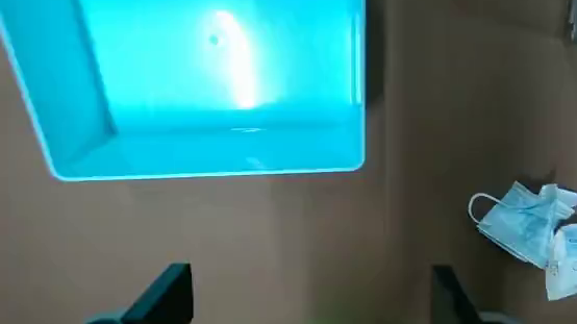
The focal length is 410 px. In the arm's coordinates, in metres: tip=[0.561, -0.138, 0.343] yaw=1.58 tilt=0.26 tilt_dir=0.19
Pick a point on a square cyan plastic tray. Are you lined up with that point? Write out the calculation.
Square cyan plastic tray: pixel (185, 41)
Spot straight below the gripper: (318, 72)
Gap right in the picture: about -0.150 m
Gap up in the picture: about 0.039 m
Picture right, in the arm's axes = (cos(yaw), sin(yaw)) = (cos(1.58), sin(1.58)) = (-0.009, 1.000)
Picture up, in the arm's axes = (-sin(yaw), cos(yaw)) = (-1.000, -0.009)
Move = gap right * picture right + gap up * picture up = -0.150 * (-0.009, 1.000) + 0.039 * (-1.000, -0.009) = (-0.038, -0.150) m
New position = tip + move = (0.561, -0.138) + (-0.038, -0.150) = (0.523, -0.288) m
Distance to move = sqrt((-0.038)^2 + (-0.150)^2) = 0.155 m
Lined up (within 0.02 m)? 0.155 >= 0.02, so no
